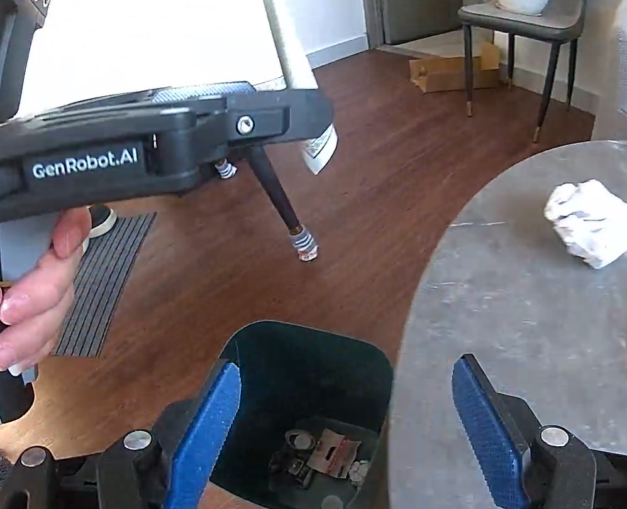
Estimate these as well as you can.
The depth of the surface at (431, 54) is 194 cm.
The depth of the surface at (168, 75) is 50 cm.
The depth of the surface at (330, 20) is 194 cm.
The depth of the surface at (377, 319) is 81 cm.
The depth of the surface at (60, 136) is 8 cm.
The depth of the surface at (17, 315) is 12 cm.
